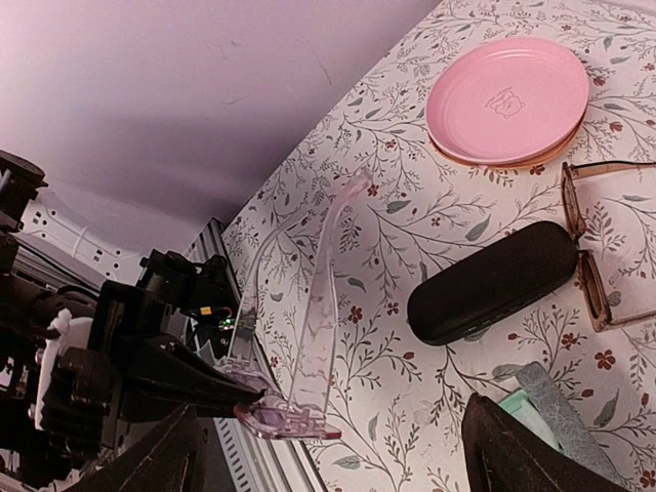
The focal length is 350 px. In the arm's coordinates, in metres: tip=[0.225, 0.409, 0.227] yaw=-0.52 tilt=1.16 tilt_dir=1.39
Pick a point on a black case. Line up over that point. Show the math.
Black case: at (504, 277)
Going straight down, the gripper lands at: (494, 426)
Gap right in the image ≈ 0.038 m
Gap up in the image ≈ 0.112 m
Image right, in the arm's axes = (cos(yaw), sin(yaw)) = (cos(-0.52), sin(-0.52)) = (0.868, -0.497)
Image up, in the arm's axes = (-sin(yaw), cos(yaw)) = (0.497, 0.868)
Move = gap right · image right + gap up · image up = 0.038 · (0.868, -0.497) + 0.112 · (0.497, 0.868) = (0.089, 0.078) m
Target = tip + move = (0.225, 0.409) + (0.089, 0.078) = (0.314, 0.487) m
Distance to move = √(0.089² + 0.078²) = 0.118 m
Lined up to begin with (within 0.02 m)? 0.118 ≥ 0.02, so no
